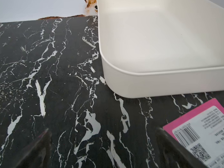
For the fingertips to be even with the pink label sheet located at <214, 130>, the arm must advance 40 millimetres.
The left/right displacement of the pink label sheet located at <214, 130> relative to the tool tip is 154 millimetres to the right.
